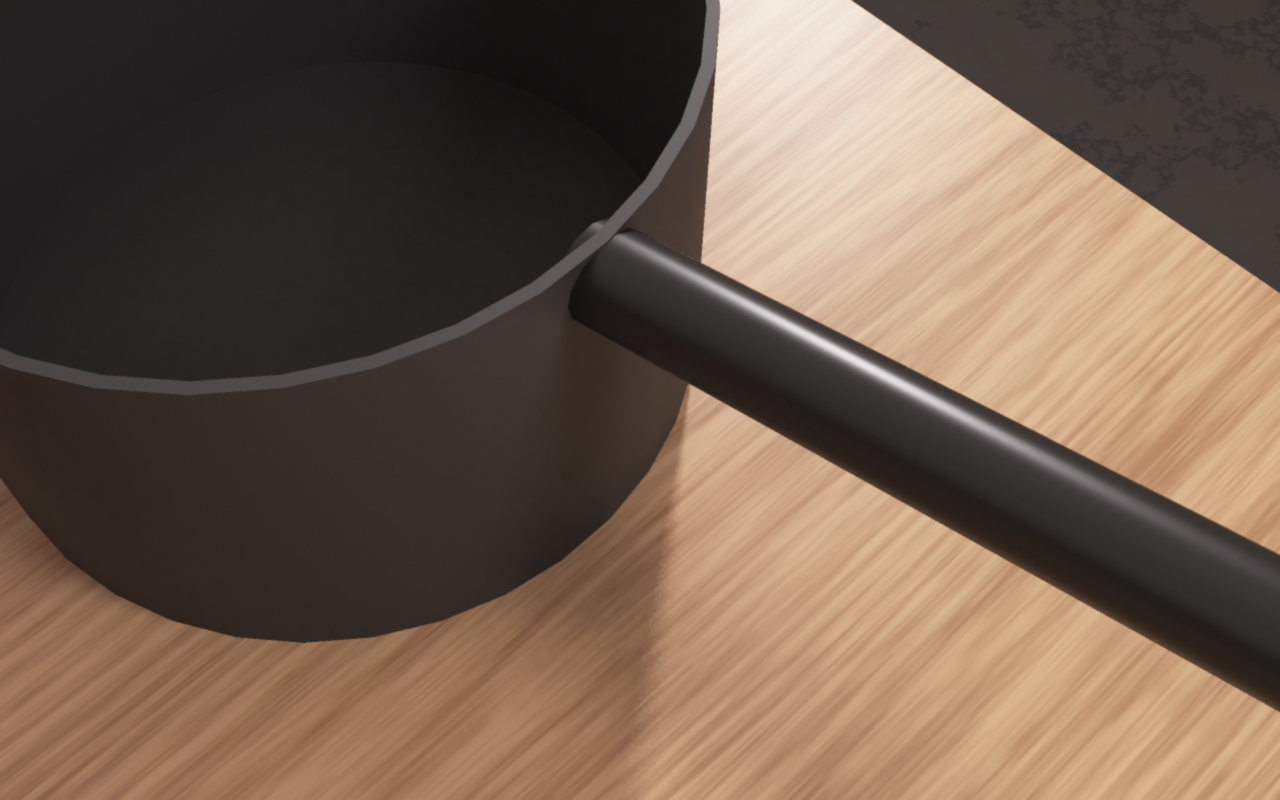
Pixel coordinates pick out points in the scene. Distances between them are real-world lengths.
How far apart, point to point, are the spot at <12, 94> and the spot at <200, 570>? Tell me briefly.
~15.4 cm
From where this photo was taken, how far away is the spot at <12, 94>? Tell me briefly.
I'd say 43.7 cm.
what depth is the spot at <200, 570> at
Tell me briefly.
Roughly 36.8 cm from the viewpoint.
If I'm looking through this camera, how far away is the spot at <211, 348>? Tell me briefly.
It's roughly 44.3 cm from the lens.
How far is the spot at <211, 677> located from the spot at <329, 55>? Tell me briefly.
That's roughly 19.9 cm.
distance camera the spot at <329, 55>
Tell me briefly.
Looks like 49.7 cm.
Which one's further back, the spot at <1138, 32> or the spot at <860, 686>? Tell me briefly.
The spot at <1138, 32> is deeper.
